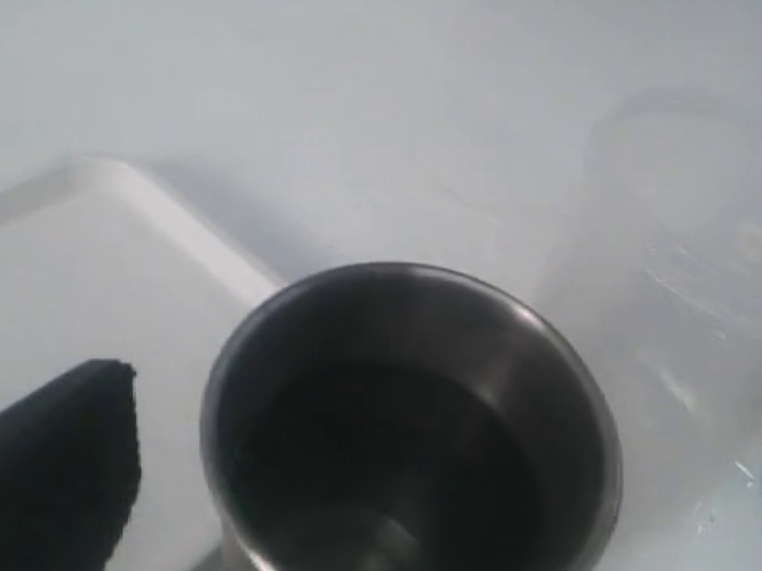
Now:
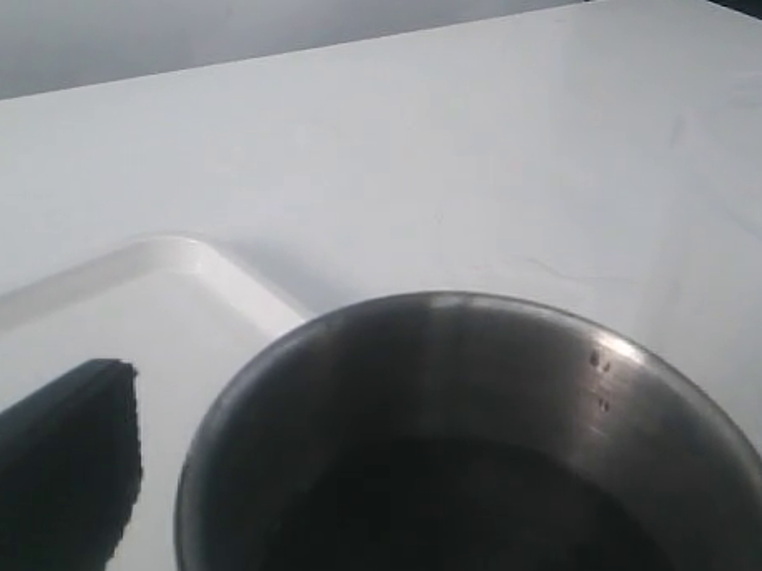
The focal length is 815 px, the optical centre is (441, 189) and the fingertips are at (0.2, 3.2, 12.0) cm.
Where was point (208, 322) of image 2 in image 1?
[140, 248]
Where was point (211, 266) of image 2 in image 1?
[140, 190]
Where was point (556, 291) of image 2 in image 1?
[468, 223]
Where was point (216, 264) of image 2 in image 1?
[145, 189]
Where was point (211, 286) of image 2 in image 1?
[141, 210]
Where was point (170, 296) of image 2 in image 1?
[101, 219]
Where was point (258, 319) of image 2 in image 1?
[188, 247]
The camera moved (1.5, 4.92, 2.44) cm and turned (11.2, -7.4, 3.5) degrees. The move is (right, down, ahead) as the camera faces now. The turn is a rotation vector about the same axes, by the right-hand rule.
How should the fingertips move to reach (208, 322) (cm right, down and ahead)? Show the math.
In image 1: (140, 248)
Lens distortion: small
Without the rotation = (140, 248) rotated by (-11.2, 7.4, -3.5) degrees = (256, 423)
Parallax in y = 423 - 322 = 101 px
Pixels from centre = 423 - 189 = 234 px
Depth = (focal length * move down - pixels from centre * move ahead) / parallax = (815 * 4.92 - 234 * 2.44) / 101 = (4009.8 - 570.96) / 101 = 3438.84 / 101 = 34.0 cm
Right of the camera = (x - centre x) * depth / focal length = (208 - 441) * 34.0 / 815 = -9.7 cm
Down from the camera = (y - centre y) * depth / focal length = (322 - 189) * 34.0 / 815 = 5.5 cm
From the fingertips = (right, down, depth) - fingertips = (-9.7, 5.5, 34.0) - (0.2, 3.2, 12.0) = (-9.9, 2.3, 22.0) cm
Would closing now pinch that exact spot? no
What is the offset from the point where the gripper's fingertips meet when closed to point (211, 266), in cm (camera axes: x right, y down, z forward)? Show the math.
In image 1: (140, 190)
Lens distortion: small
Without the rotation = (140, 190) rotated by (-11.2, 7.4, -3.5) degrees = (255, 363)
Parallax in y = 363 - 266 = 97 px
Pixels from centre = 363 - 189 = 174 px
Depth = (focal length * move down - pixels from centre * move ahead) / parallax = (815 * 4.92 - 174 * 2.44) / 97 = (4009.8 - 424.56) / 97 = 3585.24 / 97 = 37.0 cm
Right of the camera = (x - centre x) * depth / focal length = (211 - 441) * 37.0 / 815 = -10.4 cm
Down from the camera = (y - centre y) * depth / focal length = (266 - 189) * 37.0 / 815 = 3.5 cm
From the fingertips = (right, down, depth) - fingertips = (-10.4, 3.5, 37.0) - (0.2, 3.2, 12.0) = (-10.6, 0.3, 25.0) cm
Would closing now pinch that exact spot? no
